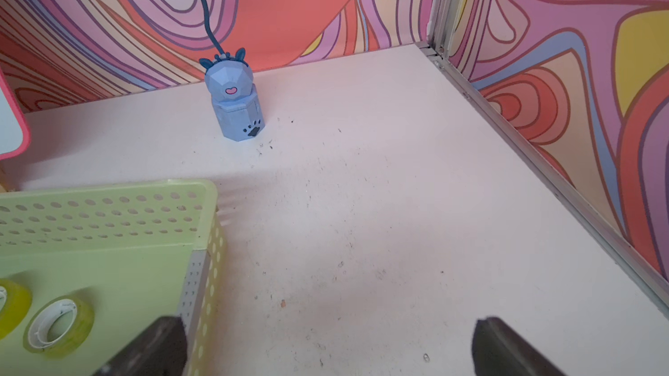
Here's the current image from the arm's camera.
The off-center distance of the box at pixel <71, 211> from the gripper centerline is 9.6 inches left.
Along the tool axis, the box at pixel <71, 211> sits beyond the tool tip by 6.4 inches.
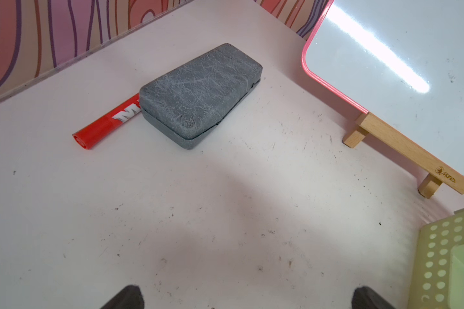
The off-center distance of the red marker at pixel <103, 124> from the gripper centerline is 5.4 inches left.
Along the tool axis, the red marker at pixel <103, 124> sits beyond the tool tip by 5.5 inches.
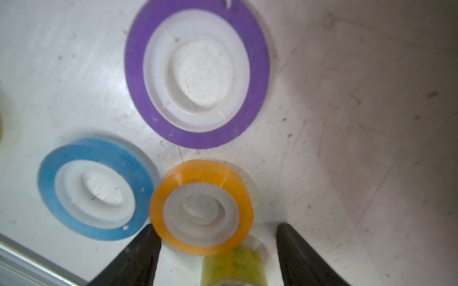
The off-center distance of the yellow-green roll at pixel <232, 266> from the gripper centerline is 0.2 inches right.
